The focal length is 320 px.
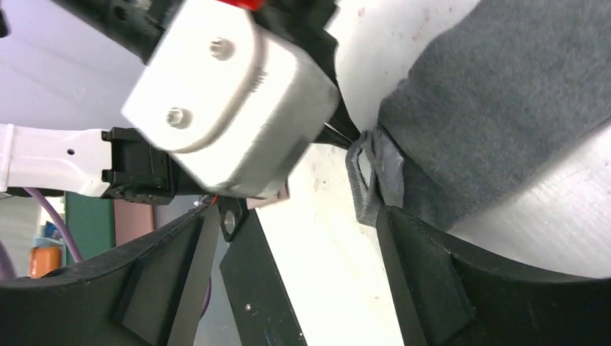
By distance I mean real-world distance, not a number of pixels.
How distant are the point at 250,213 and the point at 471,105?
28.6 cm

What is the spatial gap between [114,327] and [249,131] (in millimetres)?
51

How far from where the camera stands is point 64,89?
57.5 centimetres

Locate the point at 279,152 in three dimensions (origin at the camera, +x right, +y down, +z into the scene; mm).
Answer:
(-7, -6, 86)

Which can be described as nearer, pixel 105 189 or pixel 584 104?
pixel 584 104

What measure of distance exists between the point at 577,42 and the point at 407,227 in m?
0.118

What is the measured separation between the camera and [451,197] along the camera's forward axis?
6.91 inches

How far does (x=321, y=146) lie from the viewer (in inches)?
11.09

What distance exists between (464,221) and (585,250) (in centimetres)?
5.3

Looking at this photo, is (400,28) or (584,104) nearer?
(584,104)

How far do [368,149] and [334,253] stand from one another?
4.00 inches

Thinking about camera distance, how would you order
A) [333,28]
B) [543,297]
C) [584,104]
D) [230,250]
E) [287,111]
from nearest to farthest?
[543,297] → [287,111] → [584,104] → [333,28] → [230,250]

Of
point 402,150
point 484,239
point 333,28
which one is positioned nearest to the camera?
point 484,239

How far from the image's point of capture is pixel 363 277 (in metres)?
0.239

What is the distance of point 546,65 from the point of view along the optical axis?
0.147m

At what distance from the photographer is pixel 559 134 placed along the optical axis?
0.141 m

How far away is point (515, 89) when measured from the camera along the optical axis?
154 mm

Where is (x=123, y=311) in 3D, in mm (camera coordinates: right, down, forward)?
(-41, 31, 70)

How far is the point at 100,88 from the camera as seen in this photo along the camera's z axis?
0.601 meters

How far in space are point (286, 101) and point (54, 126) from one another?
73.3 centimetres

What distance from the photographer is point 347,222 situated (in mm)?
254

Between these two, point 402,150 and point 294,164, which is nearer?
point 294,164

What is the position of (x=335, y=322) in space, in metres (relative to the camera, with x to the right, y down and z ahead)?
(0.025, 0.123, 0.262)
